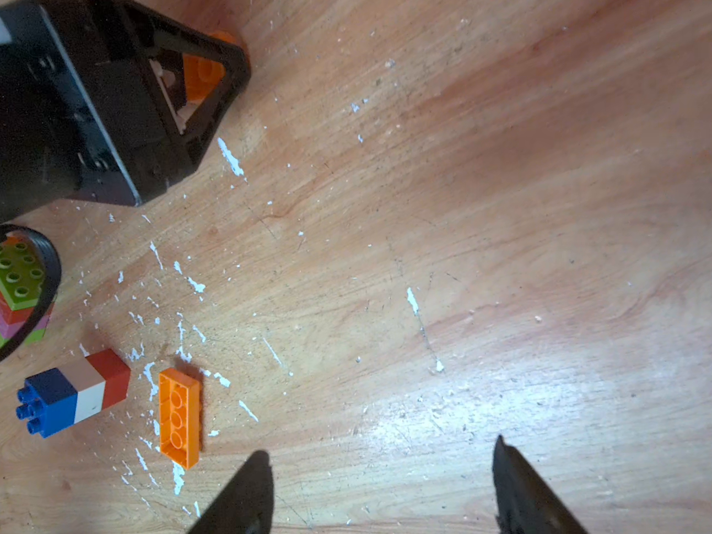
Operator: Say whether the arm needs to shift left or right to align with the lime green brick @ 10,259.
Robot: Left
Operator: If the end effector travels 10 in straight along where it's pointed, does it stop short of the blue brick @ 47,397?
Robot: No
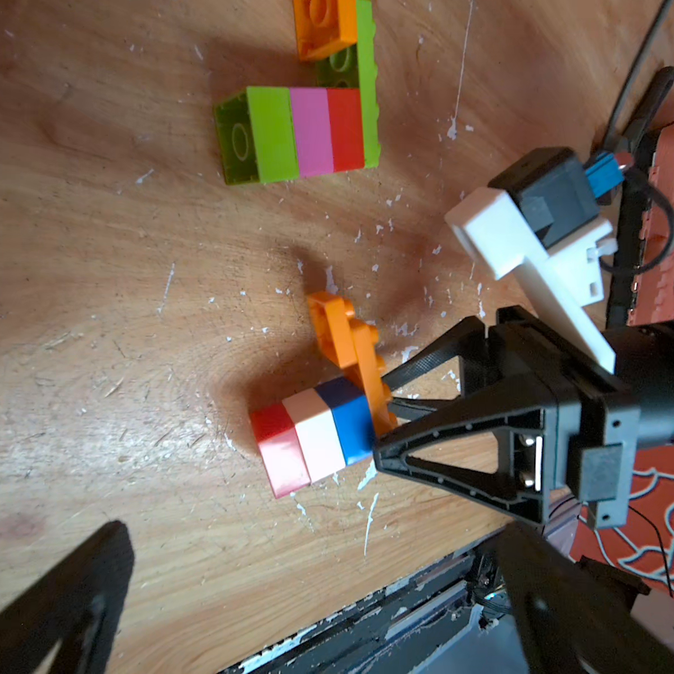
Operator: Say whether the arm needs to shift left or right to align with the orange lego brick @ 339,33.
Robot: Right
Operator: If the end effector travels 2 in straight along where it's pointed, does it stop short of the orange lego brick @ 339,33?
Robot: Yes
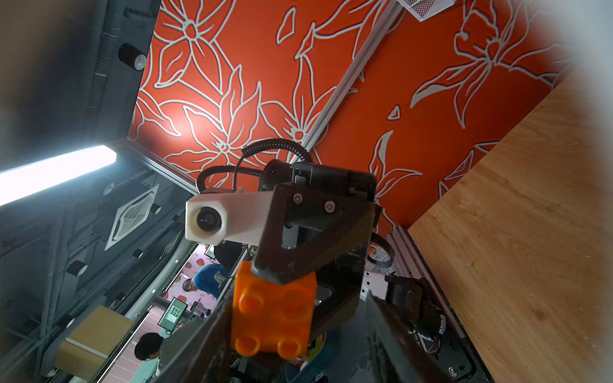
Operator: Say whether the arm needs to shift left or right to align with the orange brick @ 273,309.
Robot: Left
